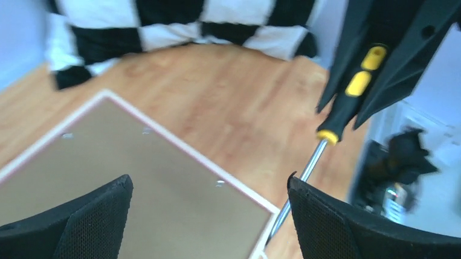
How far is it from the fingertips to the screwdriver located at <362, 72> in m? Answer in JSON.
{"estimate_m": 0.154}
